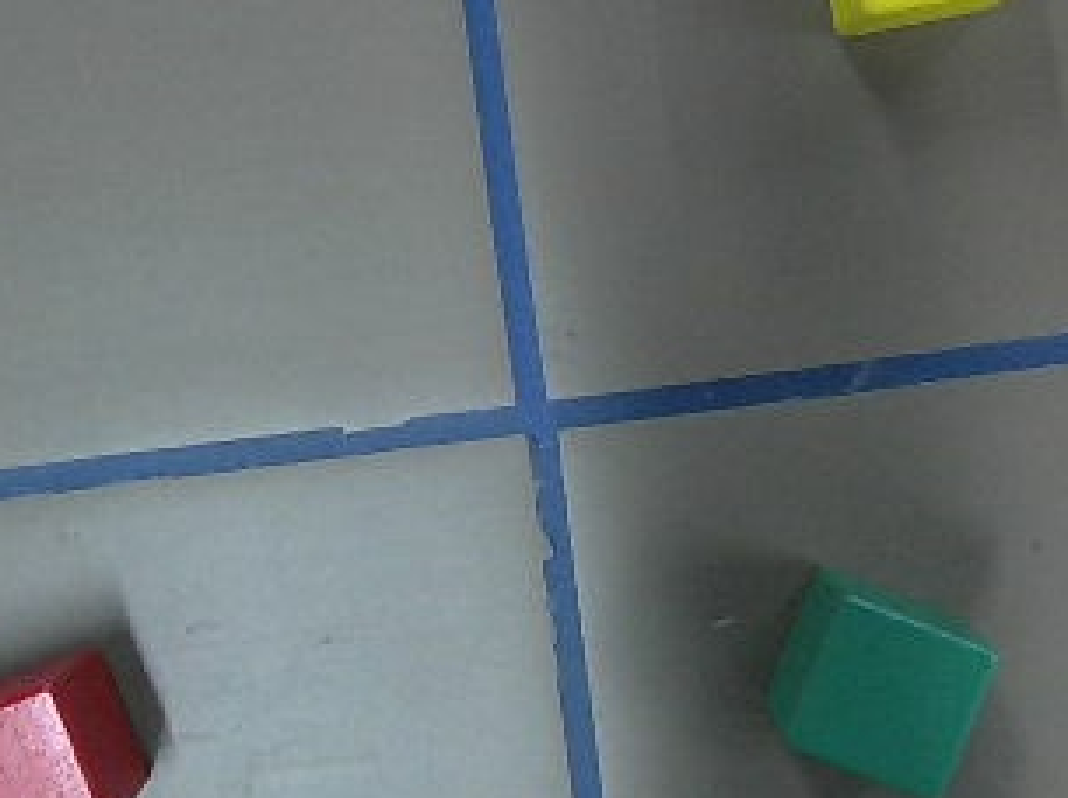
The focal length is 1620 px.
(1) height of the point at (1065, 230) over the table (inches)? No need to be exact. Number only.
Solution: 0
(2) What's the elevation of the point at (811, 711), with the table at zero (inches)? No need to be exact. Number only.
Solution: 2
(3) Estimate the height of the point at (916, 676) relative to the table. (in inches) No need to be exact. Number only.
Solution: 2
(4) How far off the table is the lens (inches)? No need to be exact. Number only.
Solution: 20
